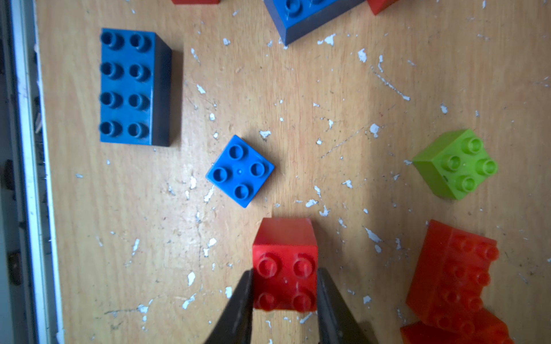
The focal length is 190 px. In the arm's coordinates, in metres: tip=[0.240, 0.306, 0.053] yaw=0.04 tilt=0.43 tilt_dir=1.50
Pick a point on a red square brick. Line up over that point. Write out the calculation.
Red square brick: at (285, 262)
Spot straight below the gripper: (280, 280)
Offset right in the image ~ 0.002 m
Offset up in the image ~ 0.011 m
Image right, in the arm's axes = (cos(yaw), sin(yaw)) = (cos(0.04), sin(0.04)) = (0.999, 0.040)
Image up, in the arm's axes = (-sin(yaw), cos(yaw)) = (-0.040, 0.999)
Move = offset right * image right + offset up * image up = 0.002 * (0.999, 0.040) + 0.011 * (-0.040, 0.999) = (0.002, 0.011) m
New position = tip + move = (0.240, 0.306) + (0.002, 0.011) = (0.242, 0.317) m
Length of the move = sqrt(0.002**2 + 0.011**2) = 0.011 m
Already lined up (within 0.02 m)? 0.011 < 0.02, so yes
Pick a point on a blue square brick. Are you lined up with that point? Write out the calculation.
Blue square brick: at (240, 170)
Spot straight below the gripper: (280, 280)
Offset right in the image ~ -0.023 m
Offset up in the image ~ 0.049 m
Image right, in the arm's axes = (cos(yaw), sin(yaw)) = (cos(0.04), sin(0.04)) = (0.999, 0.040)
Image up, in the arm's axes = (-sin(yaw), cos(yaw)) = (-0.040, 0.999)
Move = offset right * image right + offset up * image up = -0.023 * (0.999, 0.040) + 0.049 * (-0.040, 0.999) = (-0.025, 0.048) m
New position = tip + move = (0.240, 0.306) + (-0.025, 0.048) = (0.215, 0.354) m
Length of the move = sqrt((-0.025)**2 + 0.048**2) = 0.054 m
Lined up (within 0.02 m)? 0.054 >= 0.02, so no
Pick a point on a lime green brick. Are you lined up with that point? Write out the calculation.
Lime green brick: at (455, 163)
Spot straight below the gripper: (280, 280)
Offset right in the image ~ 0.110 m
Offset up in the image ~ 0.054 m
Image right, in the arm's axes = (cos(yaw), sin(yaw)) = (cos(0.04), sin(0.04)) = (0.999, 0.040)
Image up, in the arm's axes = (-sin(yaw), cos(yaw)) = (-0.040, 0.999)
Move = offset right * image right + offset up * image up = 0.110 * (0.999, 0.040) + 0.054 * (-0.040, 0.999) = (0.108, 0.058) m
New position = tip + move = (0.240, 0.306) + (0.108, 0.058) = (0.348, 0.364) m
Length of the move = sqrt(0.108**2 + 0.058**2) = 0.123 m
Lined up (within 0.02 m)? 0.123 >= 0.02, so no
